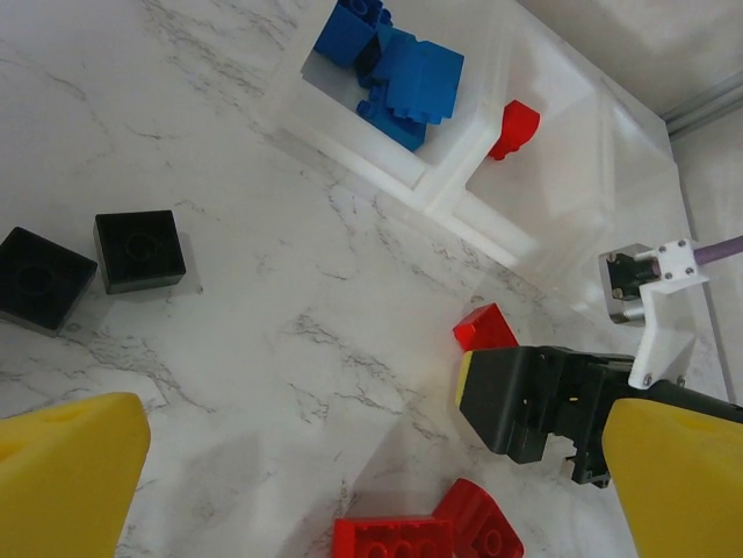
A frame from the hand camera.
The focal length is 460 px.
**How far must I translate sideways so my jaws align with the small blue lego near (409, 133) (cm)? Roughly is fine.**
Roughly 2 centimeters right for the small blue lego near (409, 133).

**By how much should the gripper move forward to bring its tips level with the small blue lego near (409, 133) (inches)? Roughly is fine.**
Something like 10 inches.

